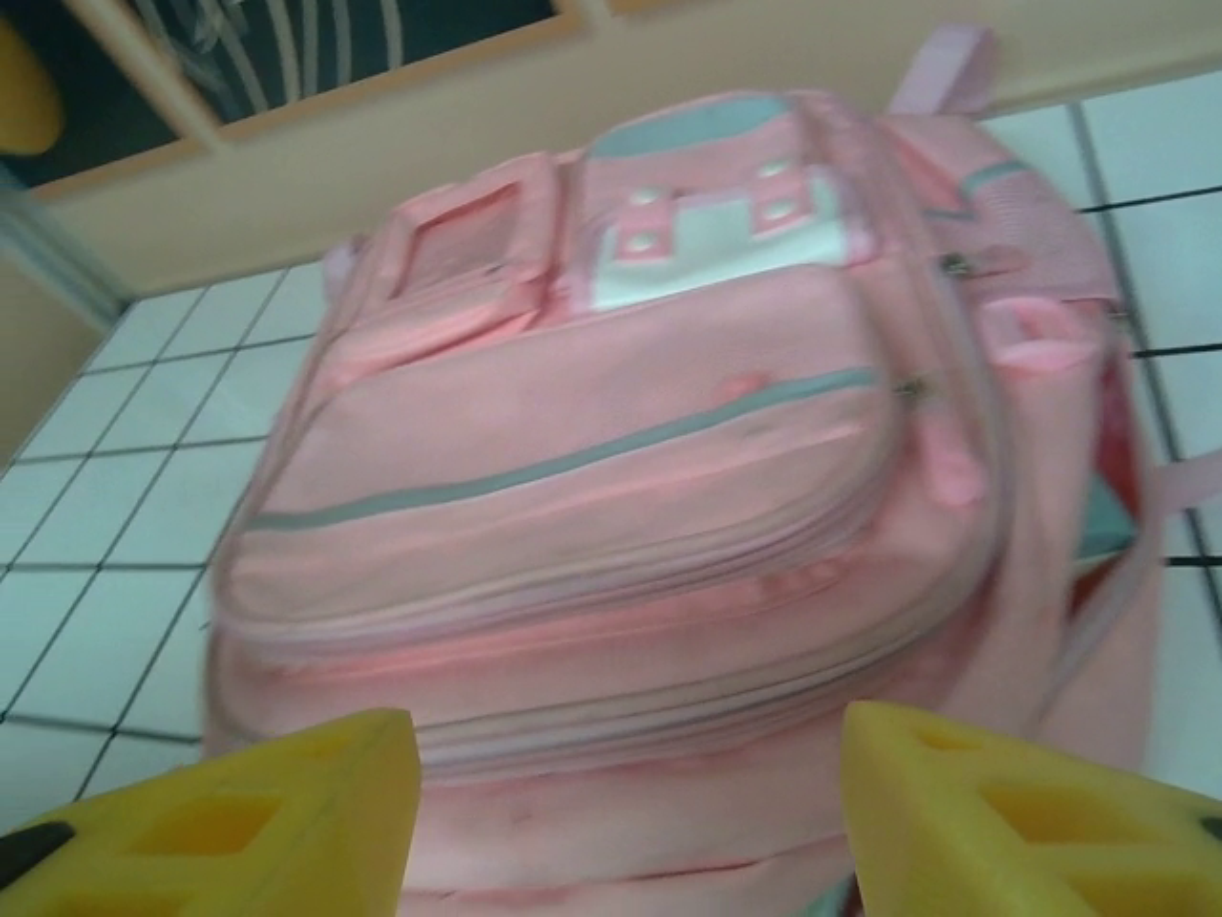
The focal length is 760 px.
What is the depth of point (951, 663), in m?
0.174
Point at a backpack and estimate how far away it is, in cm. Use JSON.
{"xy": [707, 428], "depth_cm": 21.5}
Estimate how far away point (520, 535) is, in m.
0.211
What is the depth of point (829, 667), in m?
0.169
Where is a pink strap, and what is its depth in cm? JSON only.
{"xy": [948, 81], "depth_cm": 41.3}
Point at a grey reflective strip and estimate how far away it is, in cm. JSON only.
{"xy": [795, 390], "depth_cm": 21.2}
